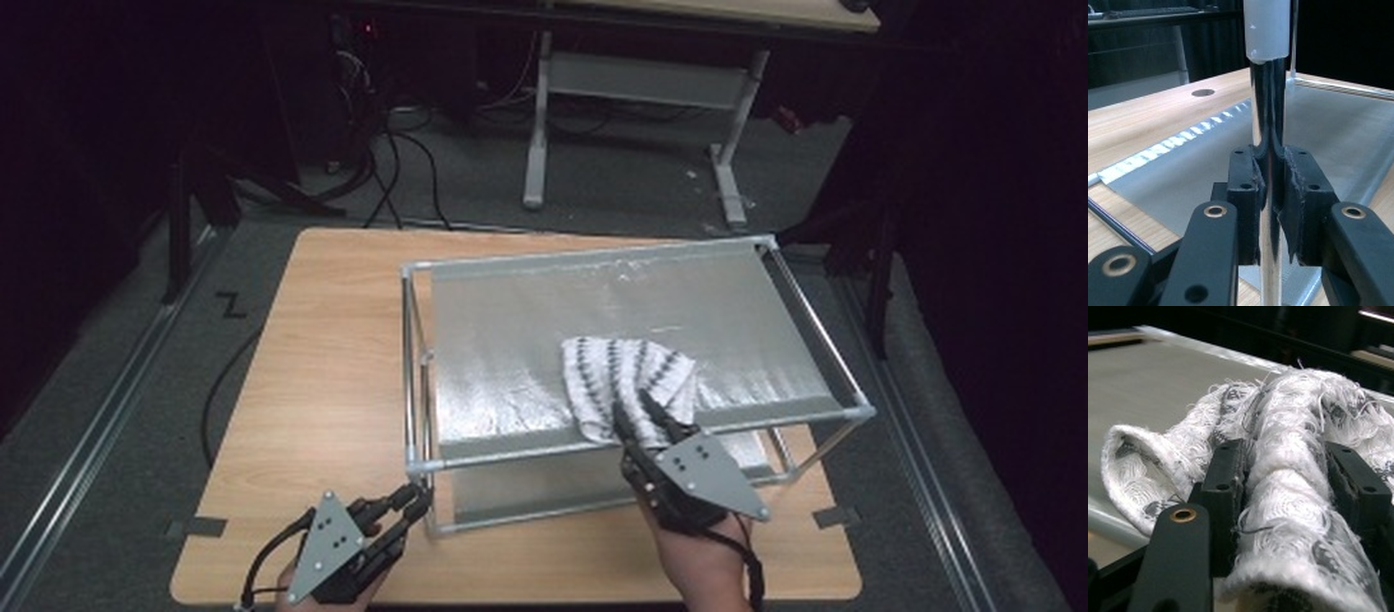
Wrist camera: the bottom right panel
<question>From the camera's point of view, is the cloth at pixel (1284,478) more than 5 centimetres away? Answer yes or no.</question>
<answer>yes</answer>
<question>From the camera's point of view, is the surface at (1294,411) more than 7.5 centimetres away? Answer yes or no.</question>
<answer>yes</answer>
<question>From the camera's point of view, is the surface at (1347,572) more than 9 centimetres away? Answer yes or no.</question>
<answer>no</answer>
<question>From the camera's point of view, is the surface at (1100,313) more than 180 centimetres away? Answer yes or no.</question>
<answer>no</answer>
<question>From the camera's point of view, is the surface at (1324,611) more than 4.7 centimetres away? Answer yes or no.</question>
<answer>yes</answer>
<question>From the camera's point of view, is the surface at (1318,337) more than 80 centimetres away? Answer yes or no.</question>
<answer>yes</answer>
